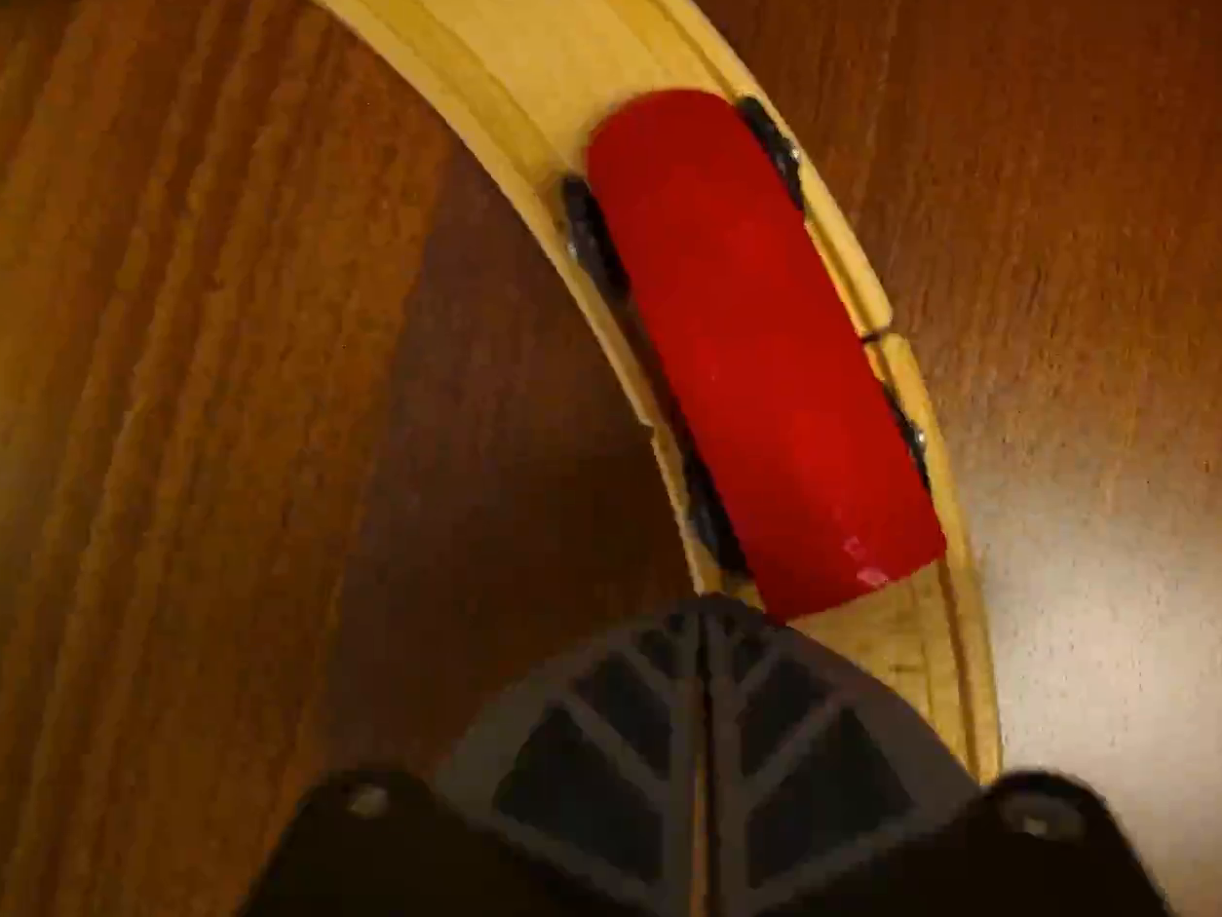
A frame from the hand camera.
* **width of the red train at [753, 344] (mm):** 25
* **true length of the red train at [753, 344] (mm):** 71
* **distance from camera to the red train at [753, 344] (mm):** 116
